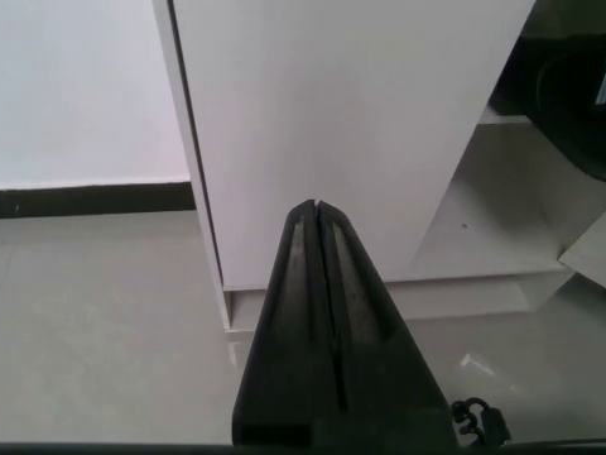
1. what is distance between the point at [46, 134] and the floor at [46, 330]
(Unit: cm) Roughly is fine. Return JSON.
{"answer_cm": 26}
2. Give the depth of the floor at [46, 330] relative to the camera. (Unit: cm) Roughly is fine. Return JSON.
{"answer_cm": 51}
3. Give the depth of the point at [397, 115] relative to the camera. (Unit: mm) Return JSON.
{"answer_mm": 293}
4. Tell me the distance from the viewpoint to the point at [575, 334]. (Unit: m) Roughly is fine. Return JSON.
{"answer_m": 0.57}
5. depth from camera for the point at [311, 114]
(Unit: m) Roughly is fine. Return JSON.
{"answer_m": 0.28}
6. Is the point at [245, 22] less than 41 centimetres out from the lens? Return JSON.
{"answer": true}
